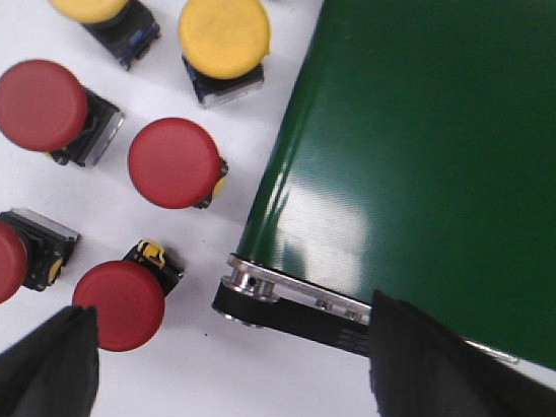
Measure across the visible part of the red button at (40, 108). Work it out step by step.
Physical size ~ 3.6 cm
Endpoints: (40, 60), (40, 150)
Apparent size = 150 - 60 = 90 px
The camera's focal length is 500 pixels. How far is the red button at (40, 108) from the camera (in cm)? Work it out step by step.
Distance = focal length * physical size / apparent size = 500 * 3.6 / 90 = 20.0 cm
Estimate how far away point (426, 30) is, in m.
0.207
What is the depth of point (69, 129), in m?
0.202
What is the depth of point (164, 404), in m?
0.284
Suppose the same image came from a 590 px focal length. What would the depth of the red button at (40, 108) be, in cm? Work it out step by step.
Distance = focal length * physical size / apparent size = 590 * 3.6 / 90 = 23.6 cm
